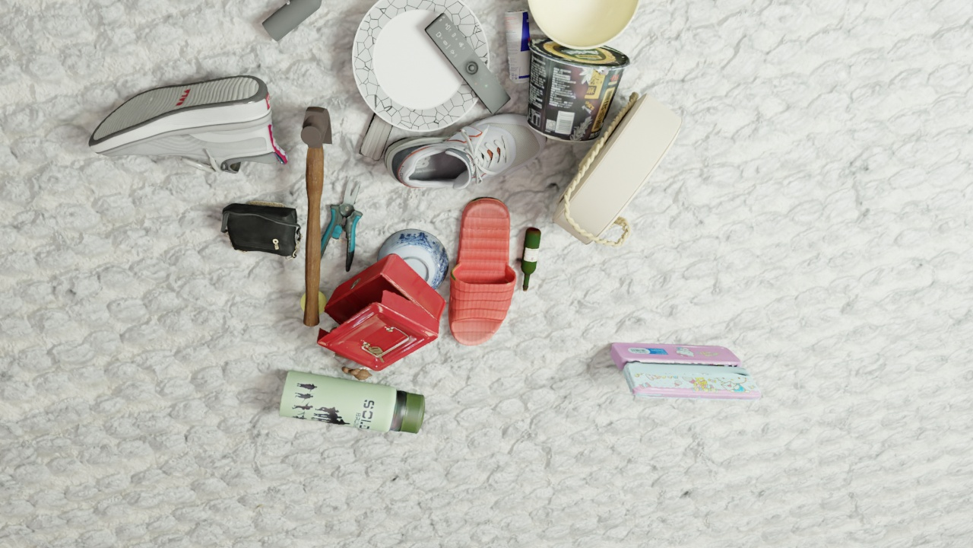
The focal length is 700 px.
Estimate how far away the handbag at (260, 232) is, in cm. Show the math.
Endpoints: (221, 222), (300, 232)
Actual span ≈ 11.6 cm
Span in the image = √((300 - 221)² + (232 - 222)²) = 80 px
Depth = focal length × actual span / span in the image = 700 × 11.6 / 80 = 101.5 cm
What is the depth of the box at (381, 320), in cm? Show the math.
Endpoints: (319, 345), (425, 281)
Actual span ≈ 18.6 cm
Span in the image = √((425 - 319)² + (345 - 281)²) = 124 px
Depth = focal length × actual span / span in the image = 700 × 18.6 / 124 = 105.0 cm
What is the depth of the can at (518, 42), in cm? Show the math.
Endpoints: (516, 11), (520, 83)
Actual span ≈ 9.9 cm
Span in the image = √((520 - 516)² + (83 - 11)²) = 72 px
Depth = focal length × actual span / span in the image = 700 × 9.9 / 72 = 96.2 cm
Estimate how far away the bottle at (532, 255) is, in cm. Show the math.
Endpoints: (534, 227), (524, 290)
Actual span ≈ 10.0 cm
Span in the image = √((534 - 524)² + (290 - 227)²) = 64 px
Depth = focal length × actual span / span in the image = 700 × 10.0 / 64 = 109.4 cm
